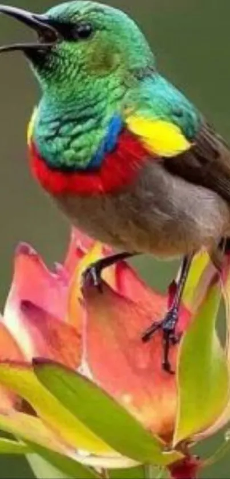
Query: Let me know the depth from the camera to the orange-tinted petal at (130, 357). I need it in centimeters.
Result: Approximately 46.1 cm.
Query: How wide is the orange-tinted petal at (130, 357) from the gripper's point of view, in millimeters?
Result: 20 mm wide.
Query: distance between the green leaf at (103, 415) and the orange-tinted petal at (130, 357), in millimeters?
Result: Straight line: 25 mm.
